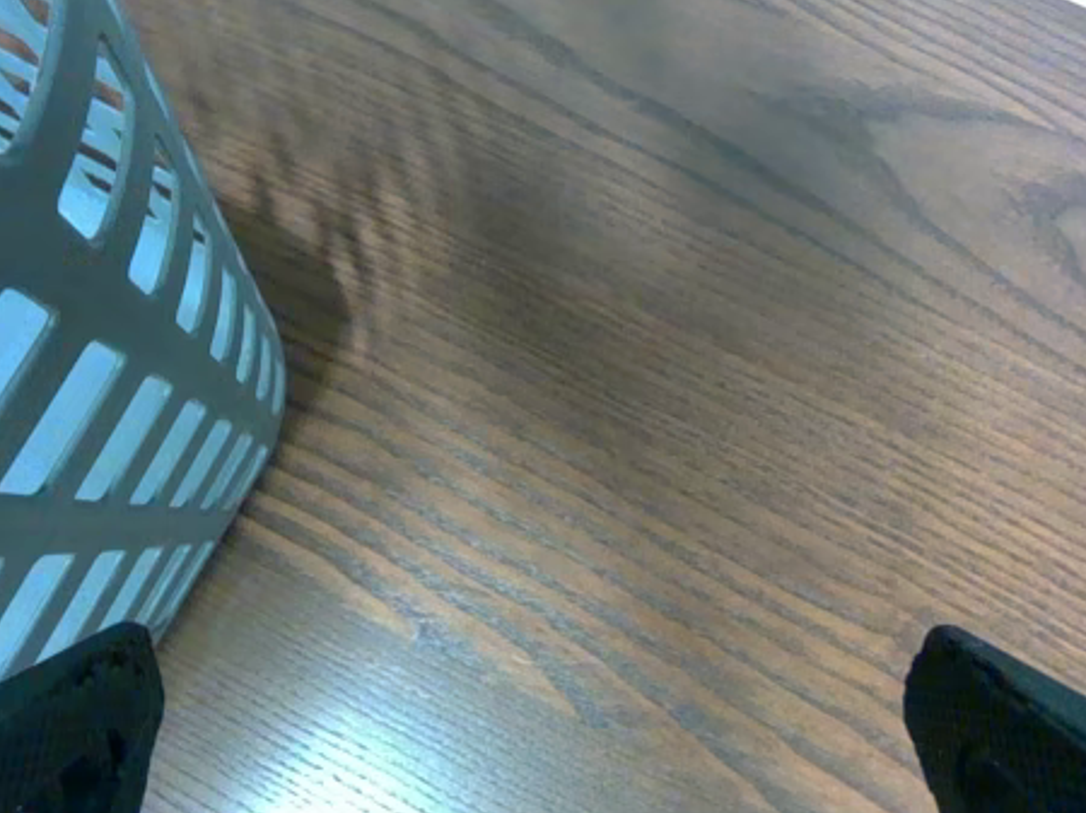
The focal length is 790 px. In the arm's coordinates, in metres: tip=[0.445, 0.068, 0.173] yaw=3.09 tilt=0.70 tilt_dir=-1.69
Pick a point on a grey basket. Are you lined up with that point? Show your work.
Grey basket: pixel (20, 363)
Going straight down, the gripper lands at: (497, 618)
Gap right in the picture ≈ -0.065 m
Gap up in the picture ≈ 0.037 m
Picture right, in the arm's axes = (cos(yaw), sin(yaw)) = (cos(3.09), sin(3.09)) = (-0.999, 0.052)
Picture up, in the arm's axes = (-sin(yaw), cos(yaw)) = (-0.052, -0.999)
Move = gap right × picture right + gap up × picture up = -0.065 × (-0.999, 0.052) + 0.037 × (-0.052, -0.999) = (0.063, -0.040) m
Target = tip + move = (0.445, 0.068) + (0.063, -0.040) = (0.508, 0.028) m
Distance to move = √(0.063² + (-0.040)²) = 0.075 m
Lined up (within 0.02 m)? 0.075 ≥ 0.02, so no
